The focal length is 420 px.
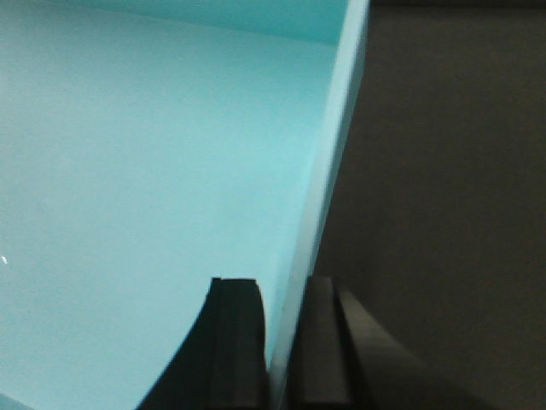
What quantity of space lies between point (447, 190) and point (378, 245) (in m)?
0.12

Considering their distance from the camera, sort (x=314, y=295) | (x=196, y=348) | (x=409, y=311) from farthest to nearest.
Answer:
(x=409, y=311)
(x=314, y=295)
(x=196, y=348)

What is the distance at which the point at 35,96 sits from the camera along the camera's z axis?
0.23 meters

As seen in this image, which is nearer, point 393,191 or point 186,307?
point 186,307

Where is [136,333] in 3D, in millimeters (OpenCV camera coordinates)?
(-67, 71, 211)

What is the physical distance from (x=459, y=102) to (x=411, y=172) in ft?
0.53

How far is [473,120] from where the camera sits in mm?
635

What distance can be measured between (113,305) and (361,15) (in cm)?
17.7

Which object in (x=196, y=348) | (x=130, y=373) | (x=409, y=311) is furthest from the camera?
(x=409, y=311)

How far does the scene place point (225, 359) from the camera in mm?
81

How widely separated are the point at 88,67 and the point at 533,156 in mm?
572

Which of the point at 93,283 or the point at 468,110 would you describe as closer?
the point at 93,283

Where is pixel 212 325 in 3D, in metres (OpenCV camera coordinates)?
(-0.013, 0.029, 0.092)

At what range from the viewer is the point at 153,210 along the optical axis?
21.4 centimetres

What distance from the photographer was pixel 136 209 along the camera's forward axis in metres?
0.21

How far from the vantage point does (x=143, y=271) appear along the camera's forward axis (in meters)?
0.21

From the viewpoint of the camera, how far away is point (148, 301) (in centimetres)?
21.1

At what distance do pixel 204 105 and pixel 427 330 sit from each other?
0.38 metres

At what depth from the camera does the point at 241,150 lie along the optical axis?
213 mm

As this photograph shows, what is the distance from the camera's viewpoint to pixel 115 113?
0.733 feet

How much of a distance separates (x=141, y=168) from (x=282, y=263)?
3.42 inches

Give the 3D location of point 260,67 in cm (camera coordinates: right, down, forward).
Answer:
(-0.6, -6.3, 21.6)

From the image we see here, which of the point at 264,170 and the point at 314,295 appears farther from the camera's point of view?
the point at 264,170
